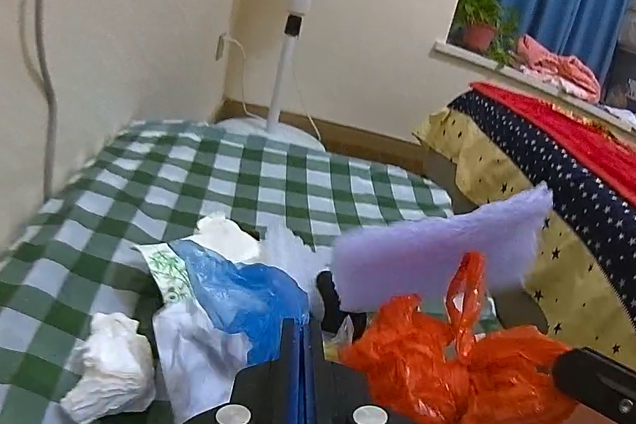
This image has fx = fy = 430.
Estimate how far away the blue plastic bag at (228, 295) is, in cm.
16.3
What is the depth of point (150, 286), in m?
0.32
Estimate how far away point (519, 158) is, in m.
0.78
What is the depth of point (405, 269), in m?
0.24
